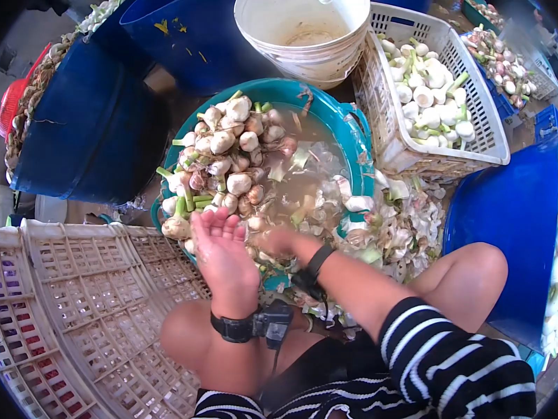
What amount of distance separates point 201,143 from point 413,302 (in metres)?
0.496

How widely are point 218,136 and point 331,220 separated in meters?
0.341

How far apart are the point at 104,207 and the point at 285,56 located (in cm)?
101.4

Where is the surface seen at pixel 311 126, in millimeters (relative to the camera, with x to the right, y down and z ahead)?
(90, -234, 568)

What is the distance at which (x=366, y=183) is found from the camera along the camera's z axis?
1.536 ft

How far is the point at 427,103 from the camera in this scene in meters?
0.442

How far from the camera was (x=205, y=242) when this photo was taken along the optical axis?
0.231m

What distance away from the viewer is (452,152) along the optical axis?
318 millimetres

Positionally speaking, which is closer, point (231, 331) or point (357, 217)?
point (231, 331)

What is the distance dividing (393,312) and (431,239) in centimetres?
49.7

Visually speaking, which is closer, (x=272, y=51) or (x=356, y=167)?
(x=272, y=51)

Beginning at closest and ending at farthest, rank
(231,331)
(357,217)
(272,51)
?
1. (231,331)
2. (272,51)
3. (357,217)

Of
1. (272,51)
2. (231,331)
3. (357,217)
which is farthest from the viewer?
(357,217)

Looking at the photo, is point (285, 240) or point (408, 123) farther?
point (408, 123)

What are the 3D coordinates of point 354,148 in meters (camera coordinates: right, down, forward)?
(0.186, -0.153, 0.494)

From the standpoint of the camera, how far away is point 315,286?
0.364m

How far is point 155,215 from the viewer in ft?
1.649

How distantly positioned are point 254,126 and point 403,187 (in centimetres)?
42.2

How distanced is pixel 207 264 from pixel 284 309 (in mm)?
103

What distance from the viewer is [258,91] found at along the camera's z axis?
1.799 feet

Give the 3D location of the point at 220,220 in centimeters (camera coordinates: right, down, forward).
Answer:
(-8.4, 1.6, 29.9)

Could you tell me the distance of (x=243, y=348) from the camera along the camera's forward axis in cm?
22.4

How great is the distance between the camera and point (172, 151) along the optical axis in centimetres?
54.6
